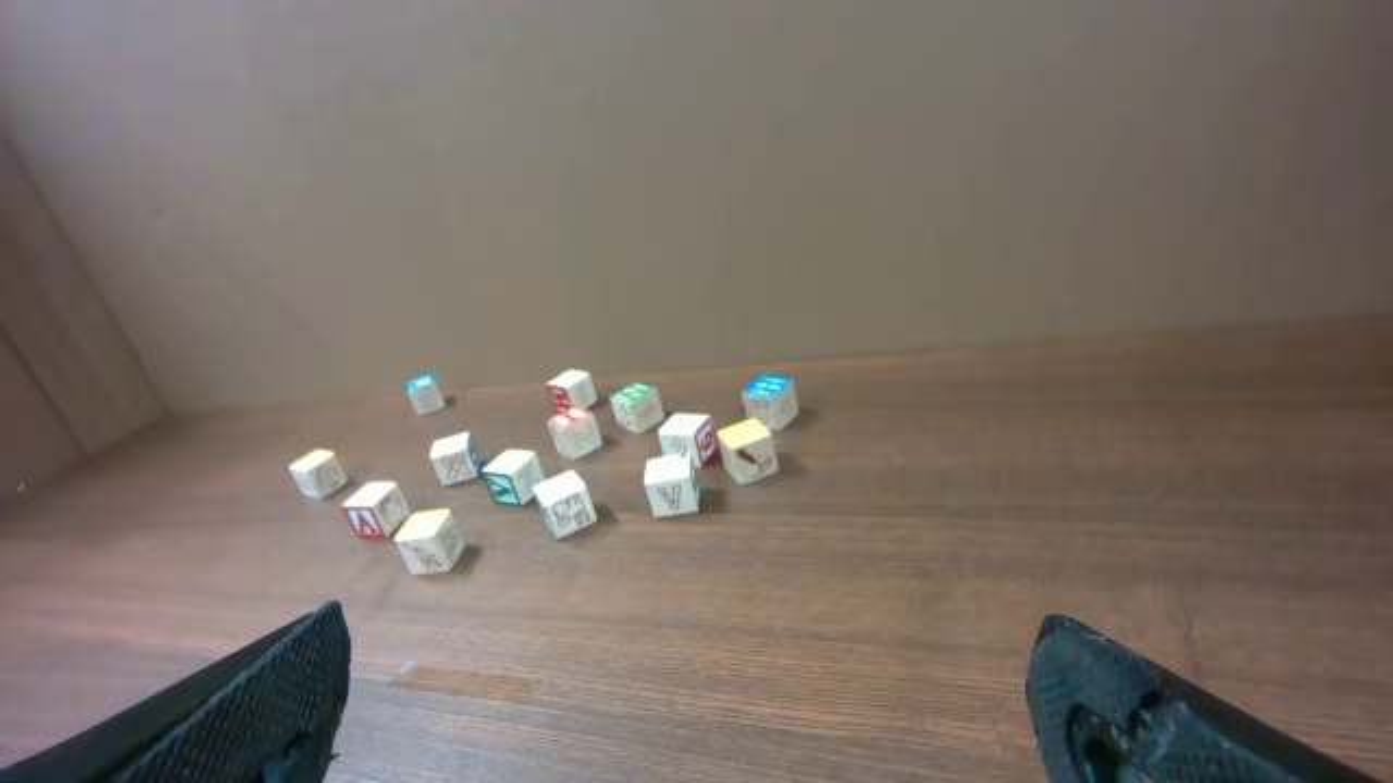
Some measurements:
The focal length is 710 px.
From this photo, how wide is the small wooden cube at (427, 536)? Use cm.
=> 4.0
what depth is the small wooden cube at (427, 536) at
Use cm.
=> 45.0
